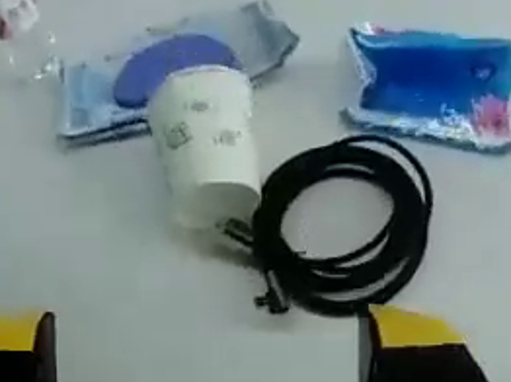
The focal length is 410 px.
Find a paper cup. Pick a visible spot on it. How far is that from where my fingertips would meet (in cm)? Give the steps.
Where the fingertips would meet: at (237, 309), depth ≈ 12.8 cm
Paper cup: at (199, 110), depth ≈ 23.8 cm
Forward = object depth - fingertip depth = 23.8 - 12.8 = 11.0 cm
Right of the fingertips ≈ -1.3 cm
Down from the fingertips ≈ -7.4 cm
Distance = sqrt(forward^2 + right^2 + down^2) = sqrt(11.0^2 + (-1.3)^2 + (-7.4)^2) = 13.3 cm
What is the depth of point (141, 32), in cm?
39.9
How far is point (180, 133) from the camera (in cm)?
23.4
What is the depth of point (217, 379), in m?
0.187
